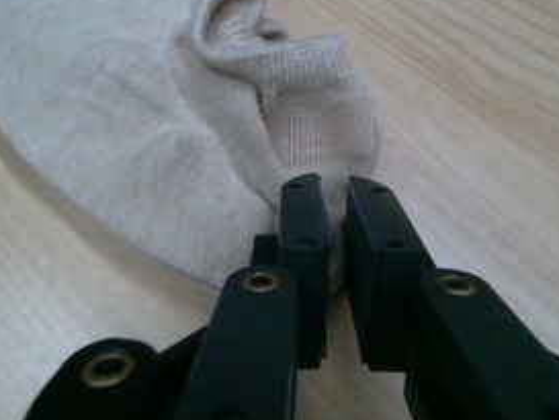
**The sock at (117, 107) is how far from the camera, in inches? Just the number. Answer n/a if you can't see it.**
5

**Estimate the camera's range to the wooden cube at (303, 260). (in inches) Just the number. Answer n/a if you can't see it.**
n/a

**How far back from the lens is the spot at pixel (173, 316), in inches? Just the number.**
4

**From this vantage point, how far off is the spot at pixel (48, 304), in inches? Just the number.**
4

